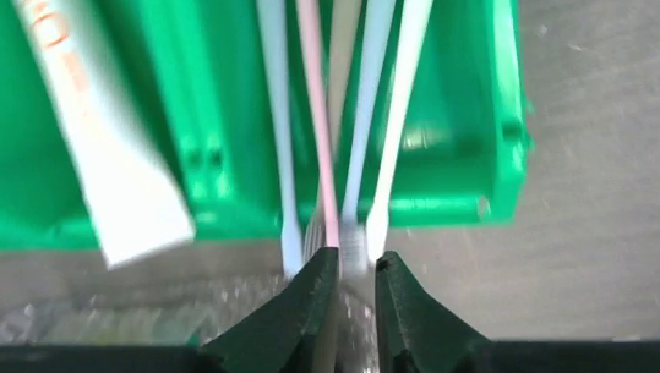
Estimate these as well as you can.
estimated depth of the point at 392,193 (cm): 23.7
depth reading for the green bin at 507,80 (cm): 17.6
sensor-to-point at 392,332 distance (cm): 8.8
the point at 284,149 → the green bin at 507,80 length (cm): 10.6
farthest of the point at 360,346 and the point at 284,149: point at 360,346
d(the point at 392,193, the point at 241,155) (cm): 6.8
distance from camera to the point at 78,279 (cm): 35.0
